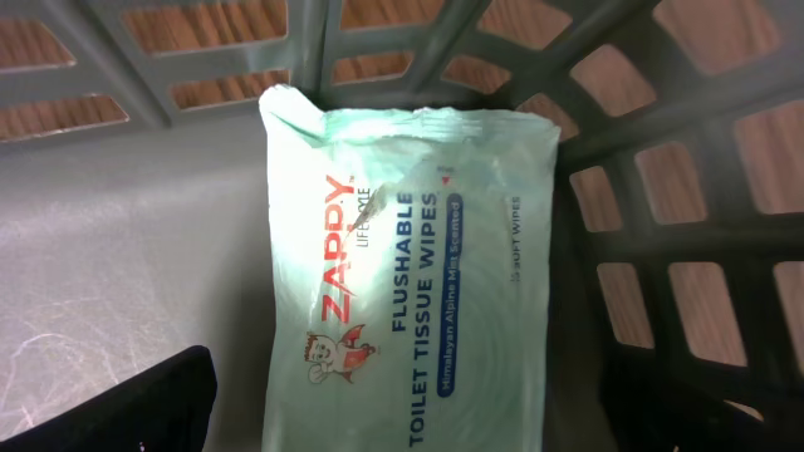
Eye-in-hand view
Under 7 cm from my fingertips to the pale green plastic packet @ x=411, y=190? Yes.
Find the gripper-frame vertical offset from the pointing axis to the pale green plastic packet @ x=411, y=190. Up by 3.7 cm.
